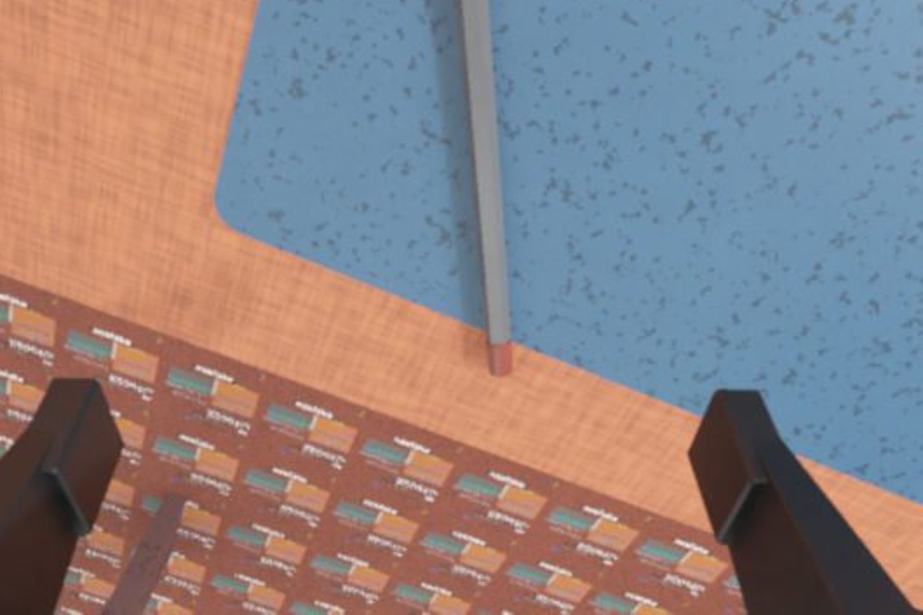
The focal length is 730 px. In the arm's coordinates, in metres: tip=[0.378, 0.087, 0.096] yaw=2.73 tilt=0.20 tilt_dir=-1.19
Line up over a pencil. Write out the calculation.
Pencil: at (485, 171)
Where the gripper would land: (464, 166)
Offset right in the picture ≈ 0.007 m
Offset up in the picture ≈ 0.002 m
Picture right, in the arm's axes = (cos(yaw), sin(yaw)) = (cos(2.73), sin(2.73)) = (-0.916, 0.400)
Picture up, in the arm's axes = (-sin(yaw), cos(yaw)) = (-0.400, -0.916)
Move = offset right · picture right + offset up · picture up = 0.007 · (-0.916, 0.400) + 0.002 · (-0.400, -0.916) = (-0.007, 0.001) m
Goal = tip + move = (0.378, 0.087) + (-0.007, 0.001) = (0.371, 0.088) m
Length of the move = √((-0.007)² + 0.001²) = 0.007 m
Lined up already (within 0.02 m)? 0.007 < 0.02, so yes
